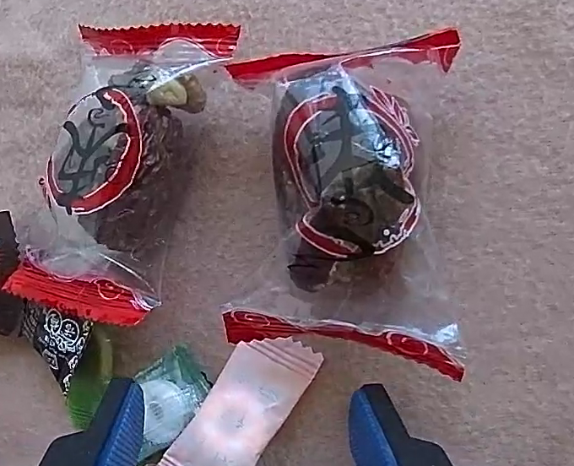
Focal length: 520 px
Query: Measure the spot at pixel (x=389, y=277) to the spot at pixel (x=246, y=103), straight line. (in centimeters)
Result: 6 centimeters
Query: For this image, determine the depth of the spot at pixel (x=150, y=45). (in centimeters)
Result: 13 centimeters
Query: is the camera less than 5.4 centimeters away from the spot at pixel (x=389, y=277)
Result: no
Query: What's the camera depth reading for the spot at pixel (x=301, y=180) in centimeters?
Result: 10 centimeters
